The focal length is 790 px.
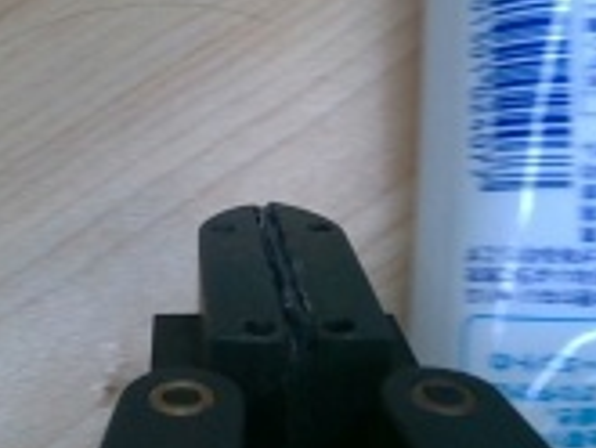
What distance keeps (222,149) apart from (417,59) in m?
0.038

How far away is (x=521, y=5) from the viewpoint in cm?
11.9

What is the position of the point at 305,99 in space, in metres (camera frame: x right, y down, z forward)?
(0.001, -0.021, 0.137)

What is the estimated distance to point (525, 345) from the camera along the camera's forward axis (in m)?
0.110

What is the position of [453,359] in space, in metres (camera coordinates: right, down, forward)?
(0.021, 0.019, 0.114)

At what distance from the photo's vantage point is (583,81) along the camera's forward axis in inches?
4.52

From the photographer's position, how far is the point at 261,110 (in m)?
0.135

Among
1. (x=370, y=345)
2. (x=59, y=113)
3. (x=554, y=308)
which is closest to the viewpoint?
(x=370, y=345)

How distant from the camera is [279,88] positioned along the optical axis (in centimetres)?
13.7

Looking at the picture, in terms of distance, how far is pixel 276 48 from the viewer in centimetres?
13.9

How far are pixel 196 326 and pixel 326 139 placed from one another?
0.057 meters

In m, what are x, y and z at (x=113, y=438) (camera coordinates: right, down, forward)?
(-0.016, 0.018, 0.065)

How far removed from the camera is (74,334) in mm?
121

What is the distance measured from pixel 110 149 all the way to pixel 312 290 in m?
0.059

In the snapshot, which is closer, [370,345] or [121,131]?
[370,345]

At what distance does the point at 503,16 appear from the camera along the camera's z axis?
0.391 feet

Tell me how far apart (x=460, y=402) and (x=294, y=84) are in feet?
0.250

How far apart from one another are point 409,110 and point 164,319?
66 millimetres

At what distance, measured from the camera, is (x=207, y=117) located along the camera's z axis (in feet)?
0.440

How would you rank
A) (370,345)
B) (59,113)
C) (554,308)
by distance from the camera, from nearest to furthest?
(370,345) < (554,308) < (59,113)

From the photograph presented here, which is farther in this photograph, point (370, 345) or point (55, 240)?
point (55, 240)

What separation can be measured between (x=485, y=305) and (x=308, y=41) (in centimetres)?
5.6
